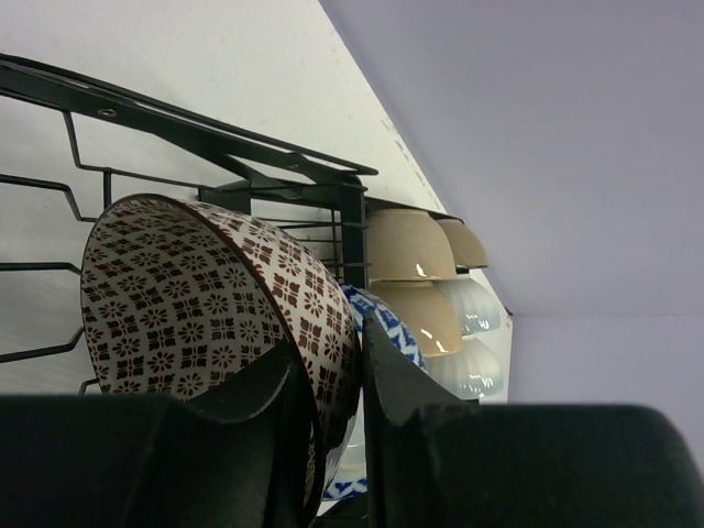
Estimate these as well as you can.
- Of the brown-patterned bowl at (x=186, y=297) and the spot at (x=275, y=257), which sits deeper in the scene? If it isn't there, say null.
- The brown-patterned bowl at (x=186, y=297).
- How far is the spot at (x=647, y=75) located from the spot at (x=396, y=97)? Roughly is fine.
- ~11in.
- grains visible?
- No.
